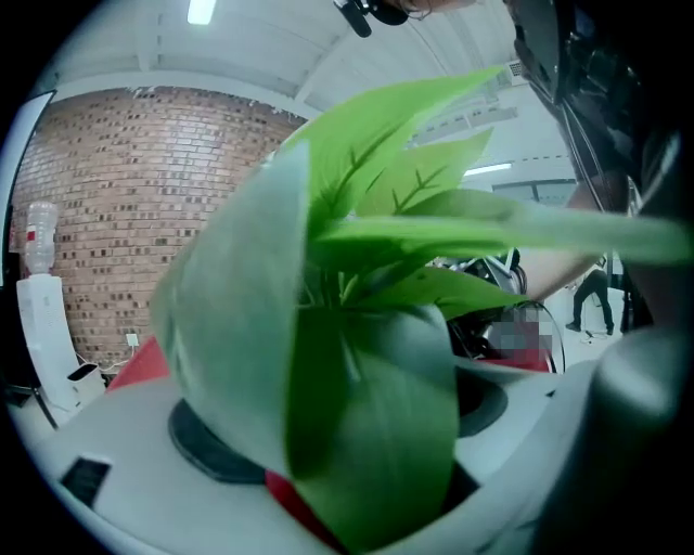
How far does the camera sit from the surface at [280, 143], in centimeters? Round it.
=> I'd estimate 132 centimeters.
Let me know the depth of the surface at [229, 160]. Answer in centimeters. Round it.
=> It's roughly 105 centimeters from the lens.
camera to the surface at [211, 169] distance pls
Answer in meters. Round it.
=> It's 0.98 meters away.
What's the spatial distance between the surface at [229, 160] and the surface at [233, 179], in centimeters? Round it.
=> That's roughly 18 centimeters.
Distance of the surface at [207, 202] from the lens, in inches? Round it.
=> About 39 inches from the camera.
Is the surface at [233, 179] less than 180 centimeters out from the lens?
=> yes
